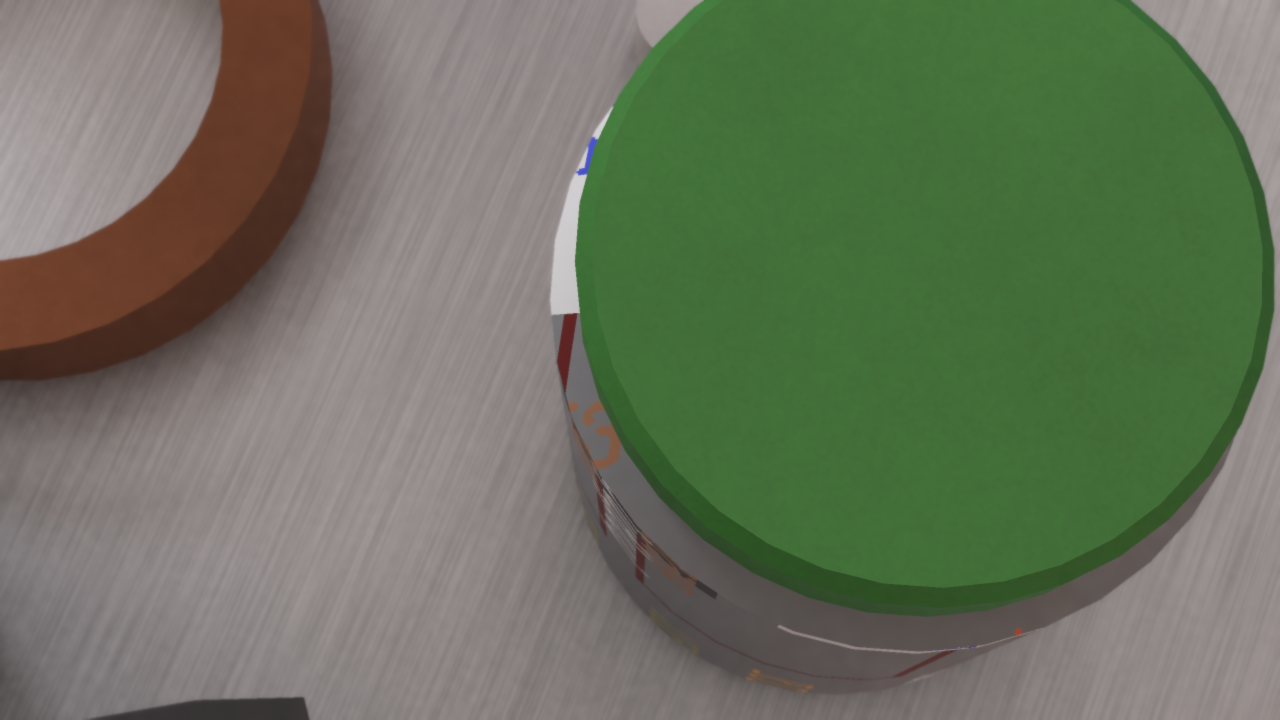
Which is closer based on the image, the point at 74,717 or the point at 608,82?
the point at 74,717

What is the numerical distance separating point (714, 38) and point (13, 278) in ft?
0.487

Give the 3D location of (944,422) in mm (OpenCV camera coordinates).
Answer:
(34, 7, 229)

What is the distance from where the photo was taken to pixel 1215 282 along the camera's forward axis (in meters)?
0.232

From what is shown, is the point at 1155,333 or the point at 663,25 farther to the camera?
the point at 663,25

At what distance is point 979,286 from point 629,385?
0.041 m

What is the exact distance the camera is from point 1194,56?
1.210 ft

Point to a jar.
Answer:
[903,324]

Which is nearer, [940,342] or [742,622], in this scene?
[940,342]

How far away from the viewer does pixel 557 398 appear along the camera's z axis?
1.165 feet

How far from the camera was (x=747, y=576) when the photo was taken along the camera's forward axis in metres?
0.242

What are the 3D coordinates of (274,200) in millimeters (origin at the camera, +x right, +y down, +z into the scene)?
(-61, -27, 345)

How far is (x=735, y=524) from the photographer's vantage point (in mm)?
226

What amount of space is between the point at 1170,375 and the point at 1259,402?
135 millimetres

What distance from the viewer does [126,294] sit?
0.334 meters

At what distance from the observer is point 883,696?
345 mm

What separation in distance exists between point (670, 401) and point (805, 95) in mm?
39

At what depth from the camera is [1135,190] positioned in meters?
0.234
